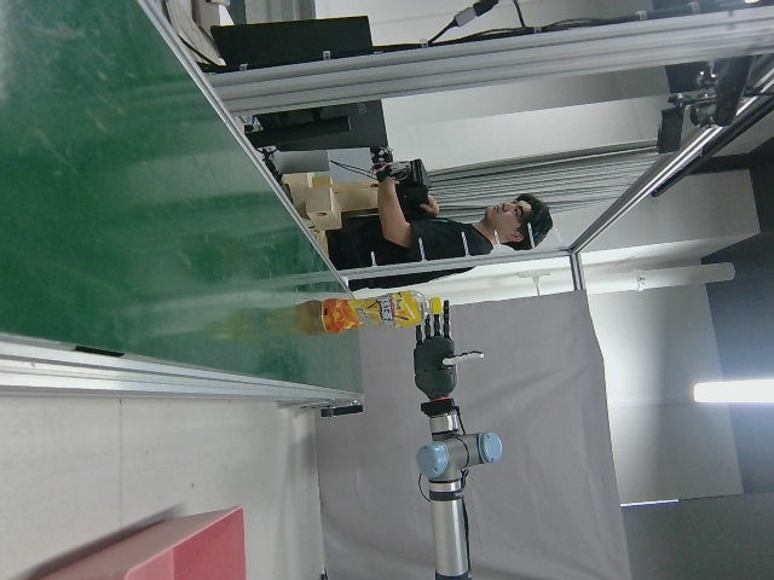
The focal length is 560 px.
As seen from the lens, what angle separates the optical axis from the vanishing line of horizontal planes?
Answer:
3°
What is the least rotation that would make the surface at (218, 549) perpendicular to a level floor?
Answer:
1°
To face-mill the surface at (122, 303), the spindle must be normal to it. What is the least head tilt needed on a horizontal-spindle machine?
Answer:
90°
